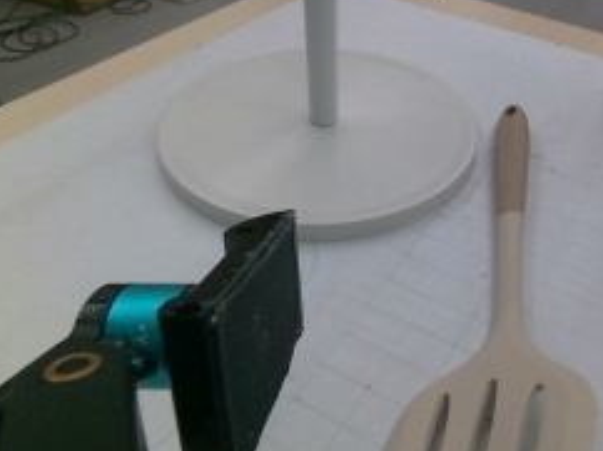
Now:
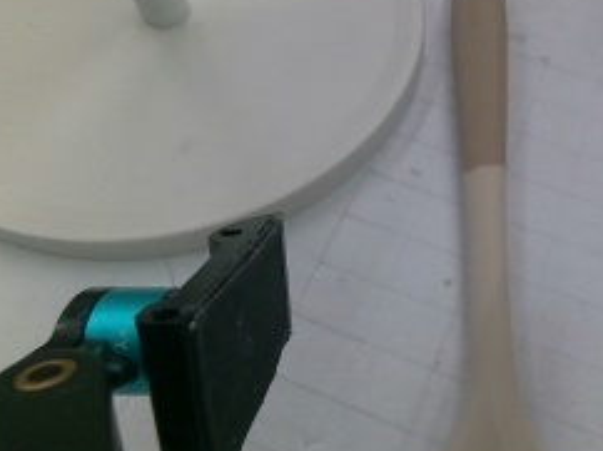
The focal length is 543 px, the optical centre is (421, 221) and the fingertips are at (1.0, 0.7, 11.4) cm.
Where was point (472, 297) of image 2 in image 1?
[499, 281]
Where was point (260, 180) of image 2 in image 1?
[366, 210]
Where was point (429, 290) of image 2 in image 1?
[472, 278]
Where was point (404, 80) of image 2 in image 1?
[463, 167]
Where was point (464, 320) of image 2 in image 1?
[493, 293]
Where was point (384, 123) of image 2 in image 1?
[449, 188]
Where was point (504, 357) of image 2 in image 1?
[518, 315]
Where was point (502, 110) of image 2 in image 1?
[523, 187]
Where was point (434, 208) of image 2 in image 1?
[477, 236]
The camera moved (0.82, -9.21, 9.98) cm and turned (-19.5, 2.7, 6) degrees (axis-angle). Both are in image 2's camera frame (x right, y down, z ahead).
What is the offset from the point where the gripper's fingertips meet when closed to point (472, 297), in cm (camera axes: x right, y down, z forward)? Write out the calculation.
Match in image 1: (499, 281)
Lens distortion: small
With the camera's turn undone = (499, 281) rotated by (19.5, -2.7, -6) degrees = (470, 87)
Shift in y = 87 - 297 = -210 px
Pixels from centre = 87 - 221 = -134 px
Depth = (focal length * move down - pixels from centre * move ahead) / shift = (543 * (-9.21) - (-134) * 9.98) / (-210) = (-5001.03 - (-1337.32)) / (-210) = -3663.71 / (-210) = 17.4 cm
Right of the camera = (x - centre x) * depth / focal length = (472 - 421) * 17.4 / 543 = 1.6 cm
Down from the camera = (y - centre y) * depth / focal length = (297 - 221) * 17.4 / 543 = 2.4 cm
From the fingertips = (right, down, depth) - fingertips = (1.6, 2.4, 17.4) - (1.0, 0.7, 11.4) = (0.6, 1.7, 6.0) cm
Between the fingers? no
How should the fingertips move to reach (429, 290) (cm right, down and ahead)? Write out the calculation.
Match in image 1: (472, 278)
Lens distortion: small
With the camera's turn undone = (472, 278) rotated by (19.5, -2.7, -6) degrees = (443, 87)
Shift in y = 87 - 290 = -203 px
Pixels from centre = 87 - 221 = -134 px
Depth = (focal length * move down - pixels from centre * move ahead) / shift = (543 * (-9.21) - (-134) * 9.98) / (-203) = (-5001.03 - (-1337.32)) / (-203) = -3663.71 / (-203) = 18.0 cm
Right of the camera = (x - centre x) * depth / focal length = (429 - 421) * 18.0 / 543 = 0.3 cm
Down from the camera = (y - centre y) * depth / focal length = (290 - 221) * 18.0 / 543 = 2.3 cm
From the fingertips = (right, down, depth) - fingertips = (0.3, 2.3, 18.0) - (1.0, 0.7, 11.4) = (-0.7, 1.6, 6.6) cm
Between the fingers? no
